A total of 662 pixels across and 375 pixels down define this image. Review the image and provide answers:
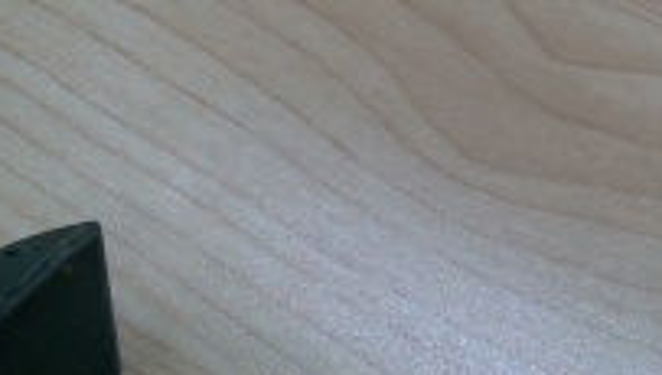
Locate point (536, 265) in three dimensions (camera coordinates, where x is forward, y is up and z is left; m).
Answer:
(0.101, -0.011, -0.030)

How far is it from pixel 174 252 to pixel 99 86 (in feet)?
0.113

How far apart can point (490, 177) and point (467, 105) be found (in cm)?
1.4

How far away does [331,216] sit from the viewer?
0.108 meters

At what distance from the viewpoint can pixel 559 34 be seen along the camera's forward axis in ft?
0.395

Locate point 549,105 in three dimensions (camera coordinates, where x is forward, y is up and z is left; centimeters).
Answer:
(11.4, 1.3, -3.6)

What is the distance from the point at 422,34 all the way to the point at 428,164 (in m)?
0.026

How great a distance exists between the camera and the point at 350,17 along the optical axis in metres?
0.126

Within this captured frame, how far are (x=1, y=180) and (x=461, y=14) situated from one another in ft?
0.263

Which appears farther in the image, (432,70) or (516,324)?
(432,70)

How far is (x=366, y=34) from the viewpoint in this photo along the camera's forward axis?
123 millimetres

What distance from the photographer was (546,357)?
0.095 metres

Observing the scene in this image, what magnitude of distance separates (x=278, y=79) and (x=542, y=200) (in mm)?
48

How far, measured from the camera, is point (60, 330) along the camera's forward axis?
76 millimetres

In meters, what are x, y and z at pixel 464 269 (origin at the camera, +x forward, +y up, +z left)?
(0.102, -0.012, -0.020)

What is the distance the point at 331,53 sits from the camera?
0.122 m

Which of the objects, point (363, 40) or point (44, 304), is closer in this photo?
point (44, 304)

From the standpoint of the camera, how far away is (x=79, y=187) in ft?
0.373

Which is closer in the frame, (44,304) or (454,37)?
(44,304)

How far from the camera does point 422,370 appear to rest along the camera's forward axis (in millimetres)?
96

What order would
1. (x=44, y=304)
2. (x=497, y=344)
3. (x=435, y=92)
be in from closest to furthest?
1. (x=44, y=304)
2. (x=497, y=344)
3. (x=435, y=92)

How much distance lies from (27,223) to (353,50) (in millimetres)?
58

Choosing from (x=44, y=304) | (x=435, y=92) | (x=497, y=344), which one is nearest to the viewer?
(x=44, y=304)
